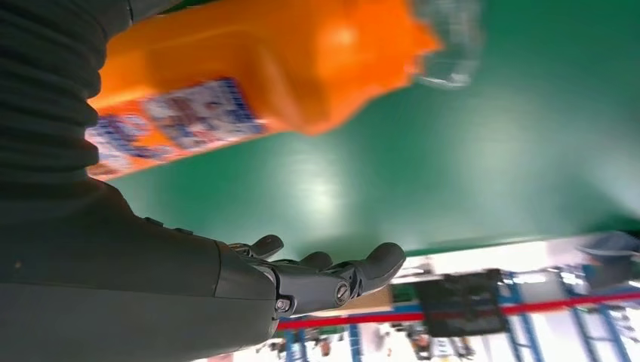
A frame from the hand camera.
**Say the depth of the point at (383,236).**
65.3 cm

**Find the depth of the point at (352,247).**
70.6 cm

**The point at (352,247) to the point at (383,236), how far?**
8.5 cm

